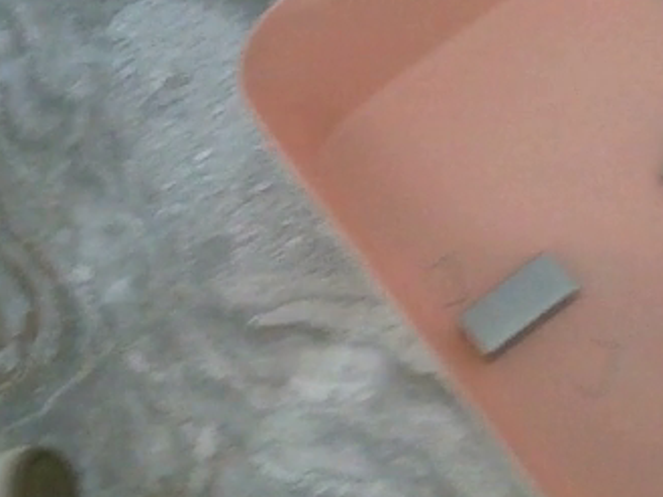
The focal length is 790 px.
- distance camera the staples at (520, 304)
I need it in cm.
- About 18.0 centimetres
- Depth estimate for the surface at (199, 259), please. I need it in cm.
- About 21.7 centimetres
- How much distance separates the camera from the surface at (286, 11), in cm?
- About 18.6 centimetres
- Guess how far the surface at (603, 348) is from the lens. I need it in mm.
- About 176 millimetres
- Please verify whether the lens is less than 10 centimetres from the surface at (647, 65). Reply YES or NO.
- NO
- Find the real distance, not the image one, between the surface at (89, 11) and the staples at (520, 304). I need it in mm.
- About 179 millimetres
